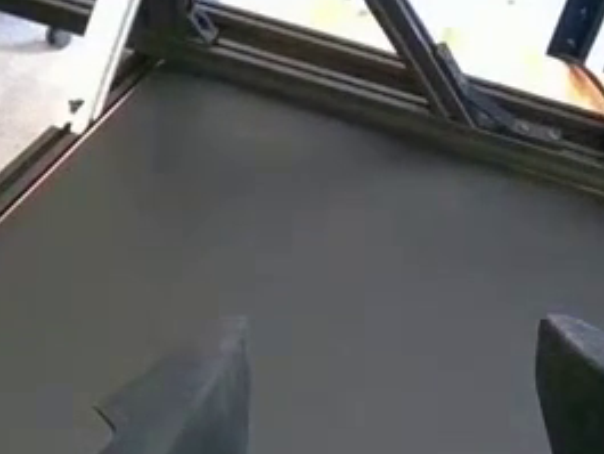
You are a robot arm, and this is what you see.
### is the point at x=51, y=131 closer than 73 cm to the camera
Yes

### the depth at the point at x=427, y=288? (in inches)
16.2 in

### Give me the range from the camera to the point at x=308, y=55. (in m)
0.559 m

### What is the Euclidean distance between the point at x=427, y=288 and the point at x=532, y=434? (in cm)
9.9 cm

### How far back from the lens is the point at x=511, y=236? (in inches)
17.9 in

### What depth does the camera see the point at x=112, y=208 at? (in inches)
16.7 in

